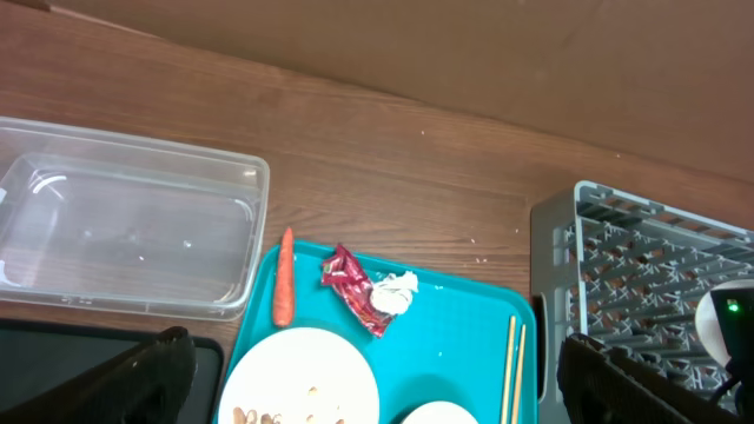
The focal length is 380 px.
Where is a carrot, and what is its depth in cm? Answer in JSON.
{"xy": [284, 299], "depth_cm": 48.4}
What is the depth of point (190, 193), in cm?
53.2
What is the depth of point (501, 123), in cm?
73.3
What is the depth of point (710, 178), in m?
0.821
